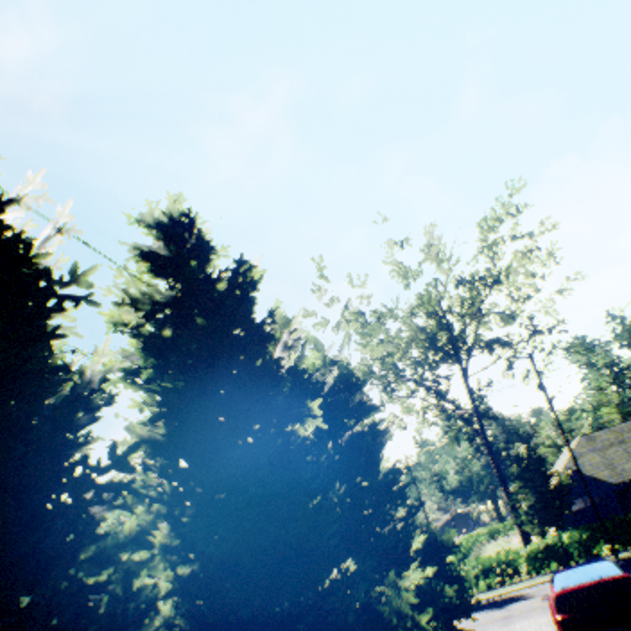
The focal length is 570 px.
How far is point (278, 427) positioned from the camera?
10.3 m

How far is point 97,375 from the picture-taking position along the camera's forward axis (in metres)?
4.96

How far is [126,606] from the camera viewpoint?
3875 millimetres

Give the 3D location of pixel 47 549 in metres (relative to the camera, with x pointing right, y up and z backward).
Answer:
(-1.99, -1.75, -4.15)

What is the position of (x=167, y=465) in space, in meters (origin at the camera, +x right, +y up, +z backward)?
(-2.19, -2.23, -8.36)

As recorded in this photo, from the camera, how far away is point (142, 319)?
1076cm

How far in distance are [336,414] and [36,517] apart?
37.7ft

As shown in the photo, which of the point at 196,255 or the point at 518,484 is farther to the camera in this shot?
the point at 518,484

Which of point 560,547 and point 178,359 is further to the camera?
point 560,547

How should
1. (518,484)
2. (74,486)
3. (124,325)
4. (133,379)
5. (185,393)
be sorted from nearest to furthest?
(74,486) → (185,393) → (133,379) → (124,325) → (518,484)

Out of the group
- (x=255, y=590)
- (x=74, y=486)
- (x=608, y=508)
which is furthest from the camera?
(x=608, y=508)

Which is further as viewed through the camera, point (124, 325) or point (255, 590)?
point (124, 325)

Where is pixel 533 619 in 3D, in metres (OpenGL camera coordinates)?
(8.48, -11.84, -20.98)

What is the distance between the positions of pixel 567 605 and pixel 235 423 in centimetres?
781

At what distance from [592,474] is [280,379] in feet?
135

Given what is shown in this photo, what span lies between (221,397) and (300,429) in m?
1.56

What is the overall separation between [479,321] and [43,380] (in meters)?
35.9

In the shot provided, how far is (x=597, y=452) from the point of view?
44.7 metres

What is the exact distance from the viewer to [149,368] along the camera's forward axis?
10.1 metres

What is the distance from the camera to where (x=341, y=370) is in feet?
70.8

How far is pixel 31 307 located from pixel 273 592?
575 cm

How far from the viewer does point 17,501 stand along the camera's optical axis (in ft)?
13.0

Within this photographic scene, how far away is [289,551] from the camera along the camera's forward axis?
9.05 metres
